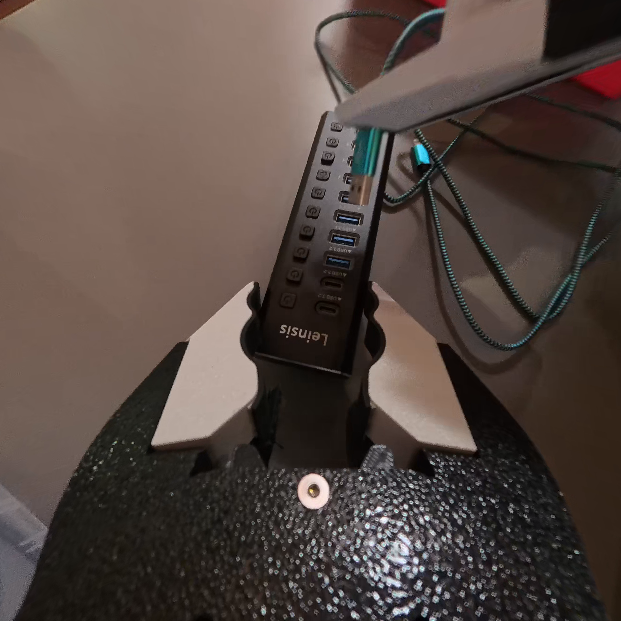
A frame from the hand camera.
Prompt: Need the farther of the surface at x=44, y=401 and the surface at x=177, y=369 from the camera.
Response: surface at x=44, y=401

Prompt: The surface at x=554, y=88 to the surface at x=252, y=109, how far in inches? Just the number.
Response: 10.1

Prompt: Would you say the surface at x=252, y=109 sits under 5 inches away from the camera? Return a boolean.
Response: false

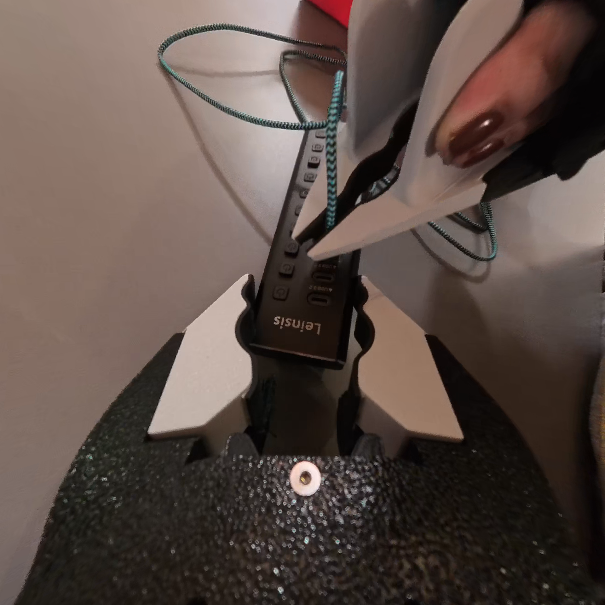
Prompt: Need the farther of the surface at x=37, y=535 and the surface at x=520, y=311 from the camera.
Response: surface at x=520, y=311

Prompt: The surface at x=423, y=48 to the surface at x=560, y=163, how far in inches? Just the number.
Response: 2.2

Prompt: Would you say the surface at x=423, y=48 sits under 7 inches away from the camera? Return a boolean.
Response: true

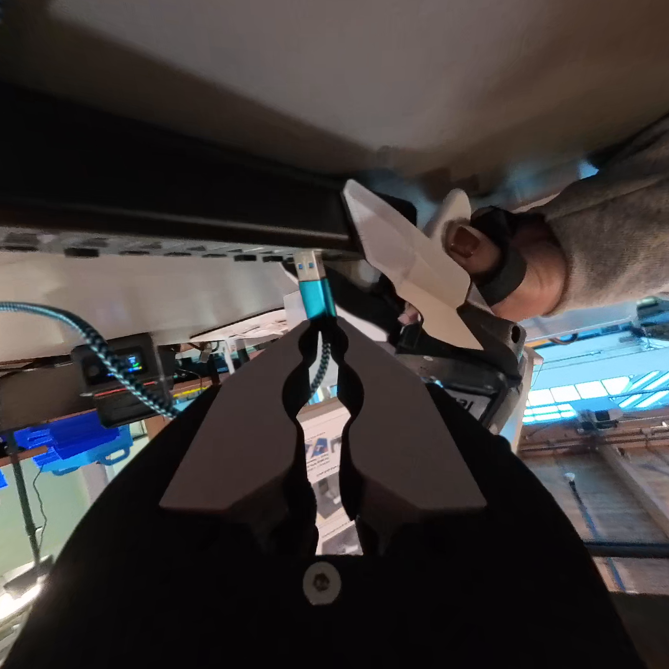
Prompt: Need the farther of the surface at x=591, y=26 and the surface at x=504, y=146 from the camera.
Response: surface at x=504, y=146

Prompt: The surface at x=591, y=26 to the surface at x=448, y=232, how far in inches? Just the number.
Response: 2.7

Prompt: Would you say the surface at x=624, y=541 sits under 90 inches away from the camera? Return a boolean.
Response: false

